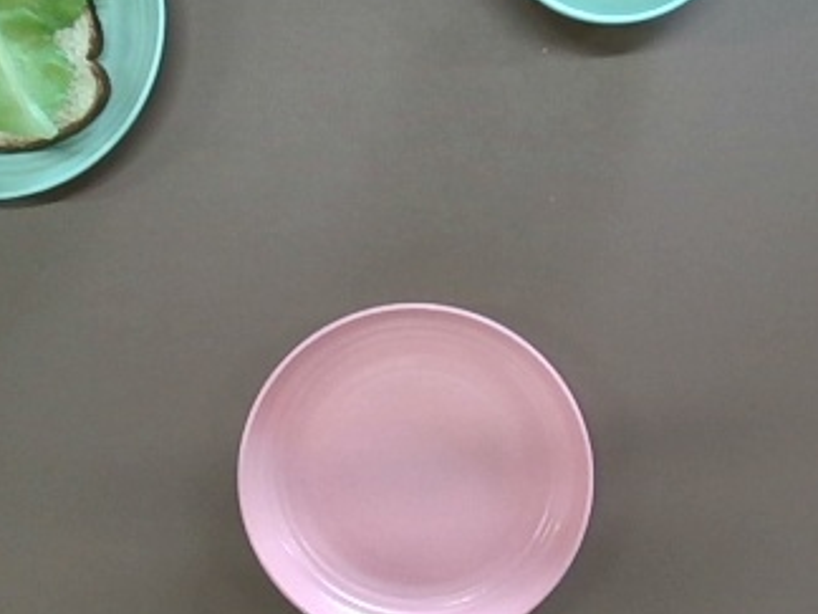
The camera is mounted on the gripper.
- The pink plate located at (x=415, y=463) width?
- 19.7 cm
